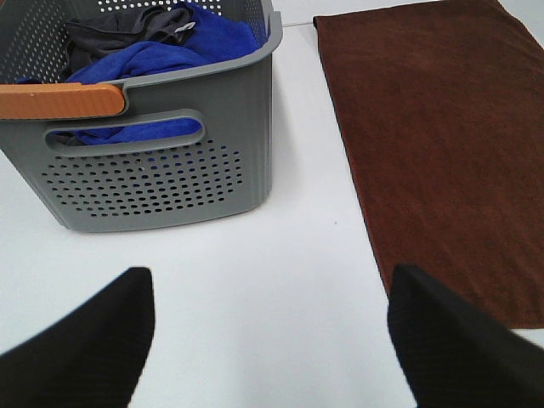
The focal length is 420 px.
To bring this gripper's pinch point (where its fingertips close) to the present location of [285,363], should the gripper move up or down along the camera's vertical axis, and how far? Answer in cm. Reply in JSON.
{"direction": "down", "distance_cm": 11.6}

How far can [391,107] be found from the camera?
560mm

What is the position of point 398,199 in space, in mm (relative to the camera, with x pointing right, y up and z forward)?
(139, -15, 458)

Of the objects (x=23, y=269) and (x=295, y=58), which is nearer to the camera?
(x=23, y=269)

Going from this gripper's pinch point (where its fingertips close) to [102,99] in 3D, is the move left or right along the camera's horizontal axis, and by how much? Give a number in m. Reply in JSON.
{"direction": "left", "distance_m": 0.115}

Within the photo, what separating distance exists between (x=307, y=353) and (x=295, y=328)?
0.075 ft

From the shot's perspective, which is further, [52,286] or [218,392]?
[52,286]

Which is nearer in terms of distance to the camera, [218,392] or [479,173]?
[218,392]

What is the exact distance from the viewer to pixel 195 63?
0.49 m

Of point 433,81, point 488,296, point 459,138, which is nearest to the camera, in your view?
point 488,296

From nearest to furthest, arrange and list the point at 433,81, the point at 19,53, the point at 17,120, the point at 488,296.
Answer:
1. the point at 17,120
2. the point at 488,296
3. the point at 19,53
4. the point at 433,81

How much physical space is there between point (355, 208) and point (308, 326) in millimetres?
142

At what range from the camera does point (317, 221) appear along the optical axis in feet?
1.45

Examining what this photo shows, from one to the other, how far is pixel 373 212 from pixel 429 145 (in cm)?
13.0

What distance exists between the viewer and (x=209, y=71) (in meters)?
0.29

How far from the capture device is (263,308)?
1.250ft

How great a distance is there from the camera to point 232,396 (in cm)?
33.4

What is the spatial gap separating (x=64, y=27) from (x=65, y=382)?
0.58 meters

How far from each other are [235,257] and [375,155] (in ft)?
0.69

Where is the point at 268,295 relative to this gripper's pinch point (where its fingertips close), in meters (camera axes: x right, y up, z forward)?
(-0.002, -0.070, 0.269)

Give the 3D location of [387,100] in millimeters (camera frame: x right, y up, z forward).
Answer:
(158, 115, 570)

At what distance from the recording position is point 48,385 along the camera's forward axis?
65 millimetres

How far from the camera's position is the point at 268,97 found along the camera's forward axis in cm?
35.2

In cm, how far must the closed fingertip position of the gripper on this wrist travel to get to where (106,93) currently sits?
22.0

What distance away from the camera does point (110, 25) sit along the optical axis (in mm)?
557

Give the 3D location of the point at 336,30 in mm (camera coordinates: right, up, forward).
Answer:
(108, 255, 692)

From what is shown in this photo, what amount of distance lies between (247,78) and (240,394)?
0.25 m
